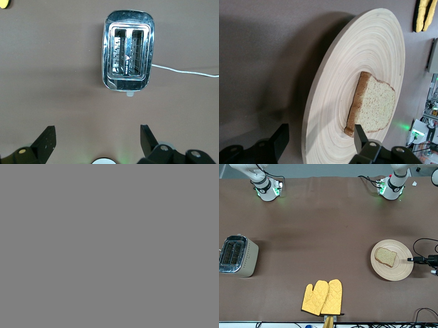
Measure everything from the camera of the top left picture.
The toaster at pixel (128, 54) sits 17.3 inches from the camera.
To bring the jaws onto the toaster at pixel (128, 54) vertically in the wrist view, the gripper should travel 3.6 inches up.
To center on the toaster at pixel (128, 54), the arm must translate right.
